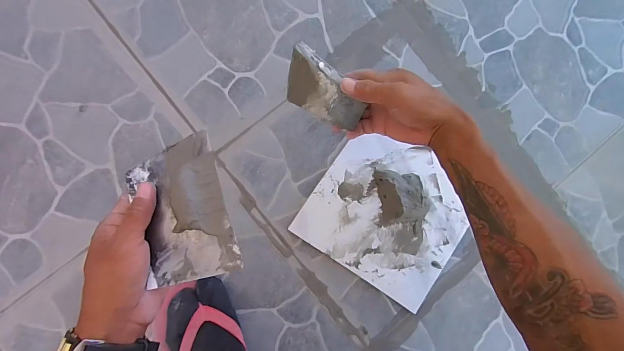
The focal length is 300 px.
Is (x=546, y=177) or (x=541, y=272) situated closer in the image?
(x=541, y=272)

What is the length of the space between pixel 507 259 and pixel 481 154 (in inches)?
4.01

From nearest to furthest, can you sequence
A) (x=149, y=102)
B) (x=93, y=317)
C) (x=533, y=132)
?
1. (x=93, y=317)
2. (x=149, y=102)
3. (x=533, y=132)

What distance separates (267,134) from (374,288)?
30.3 cm

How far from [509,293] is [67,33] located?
2.142 ft

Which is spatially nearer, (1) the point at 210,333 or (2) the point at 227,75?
(1) the point at 210,333

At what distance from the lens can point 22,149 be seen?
440 mm

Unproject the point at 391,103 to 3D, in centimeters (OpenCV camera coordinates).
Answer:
(8.5, -7.7, 32.4)

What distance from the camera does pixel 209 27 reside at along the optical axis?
47.8 centimetres

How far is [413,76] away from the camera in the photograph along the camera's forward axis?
1.134 ft

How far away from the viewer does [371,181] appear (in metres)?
0.50

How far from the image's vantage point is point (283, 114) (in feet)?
1.61

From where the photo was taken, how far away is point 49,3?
0.45m

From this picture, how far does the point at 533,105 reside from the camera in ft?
1.77

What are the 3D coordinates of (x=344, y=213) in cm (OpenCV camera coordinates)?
(5.2, 6.2, 48.9)

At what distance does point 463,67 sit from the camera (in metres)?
0.53

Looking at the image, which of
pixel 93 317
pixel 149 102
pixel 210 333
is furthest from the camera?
pixel 149 102

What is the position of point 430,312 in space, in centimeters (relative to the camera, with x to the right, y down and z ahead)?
(19.7, 22.8, 50.8)

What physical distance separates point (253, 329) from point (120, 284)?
272 mm

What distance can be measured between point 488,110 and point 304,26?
0.35 metres

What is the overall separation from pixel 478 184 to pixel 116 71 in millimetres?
516

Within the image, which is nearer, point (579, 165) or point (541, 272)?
point (541, 272)

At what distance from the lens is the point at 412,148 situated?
501 mm
